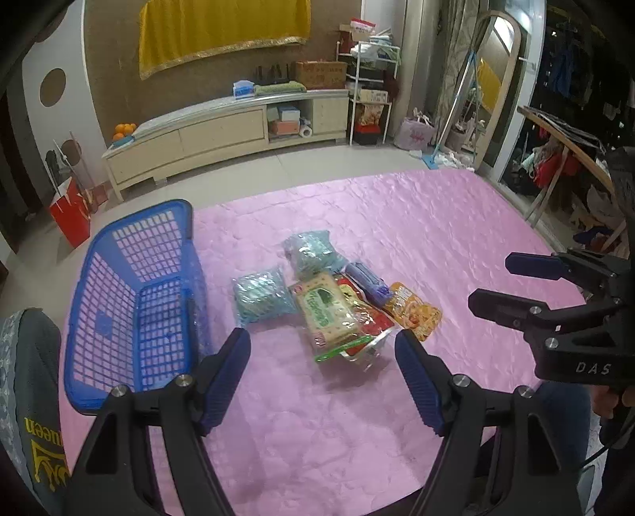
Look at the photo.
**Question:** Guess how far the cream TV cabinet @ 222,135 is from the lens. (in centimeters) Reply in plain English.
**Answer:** The depth of the cream TV cabinet @ 222,135 is 122.8cm.

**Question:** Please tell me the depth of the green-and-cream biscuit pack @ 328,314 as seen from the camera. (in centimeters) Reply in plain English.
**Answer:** The z-distance from the camera to the green-and-cream biscuit pack @ 328,314 is 27.7cm.

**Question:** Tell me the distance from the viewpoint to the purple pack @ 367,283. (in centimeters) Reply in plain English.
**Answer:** In this image, the depth of the purple pack @ 367,283 is roughly 32.1cm.

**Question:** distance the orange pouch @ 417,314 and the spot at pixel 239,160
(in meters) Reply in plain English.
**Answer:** Going straight from the orange pouch @ 417,314 to the spot at pixel 239,160 covers 1.477m.

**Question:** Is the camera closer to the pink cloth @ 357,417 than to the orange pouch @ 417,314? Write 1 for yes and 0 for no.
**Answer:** 1

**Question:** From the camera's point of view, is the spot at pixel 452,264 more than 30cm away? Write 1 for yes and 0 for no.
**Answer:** 1

